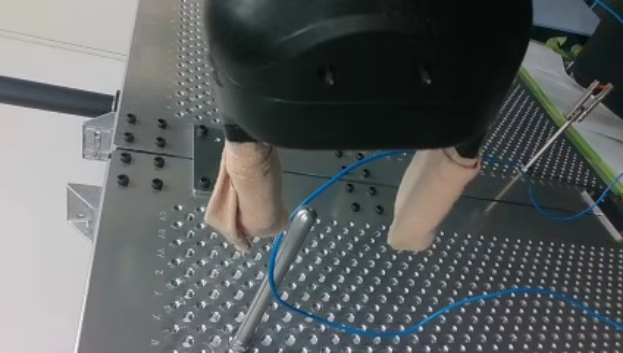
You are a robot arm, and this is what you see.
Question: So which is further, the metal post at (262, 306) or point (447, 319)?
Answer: point (447, 319)

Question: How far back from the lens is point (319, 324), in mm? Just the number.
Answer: 384

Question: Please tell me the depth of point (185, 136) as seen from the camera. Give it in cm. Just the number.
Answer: 48.7

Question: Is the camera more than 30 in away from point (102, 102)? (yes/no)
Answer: No

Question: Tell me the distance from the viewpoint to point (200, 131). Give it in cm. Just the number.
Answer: 48.8

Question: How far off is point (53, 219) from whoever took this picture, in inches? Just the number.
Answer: 15.6

